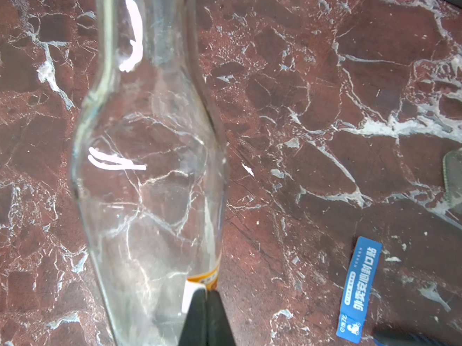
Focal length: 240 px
The blue label seen at 363,266 measures 2 cm across.
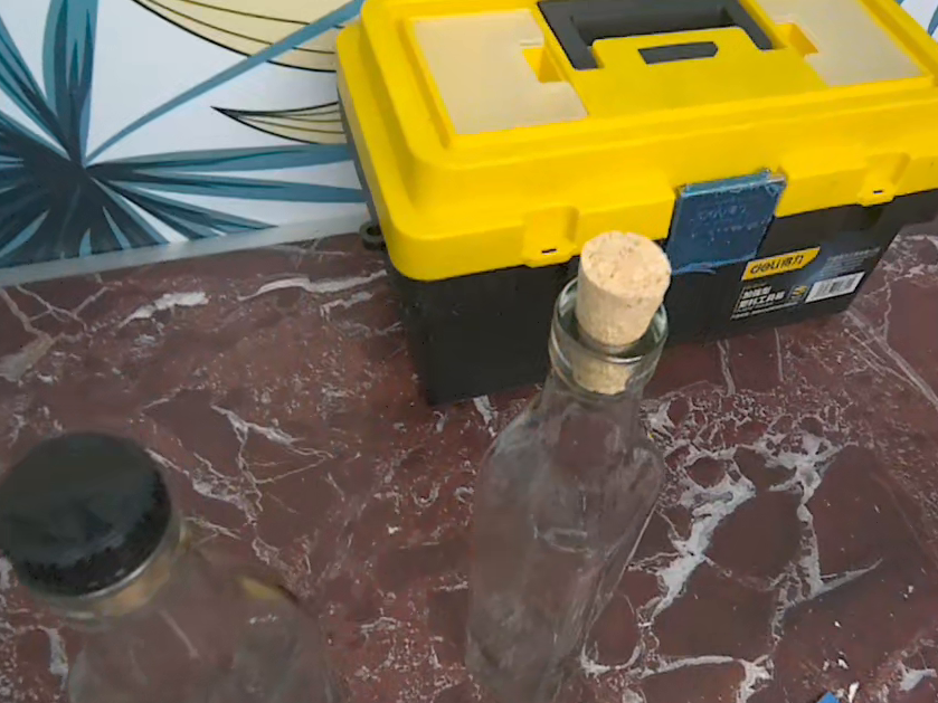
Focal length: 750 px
The cork stopper seen at 622,259 measures 2 cm across.
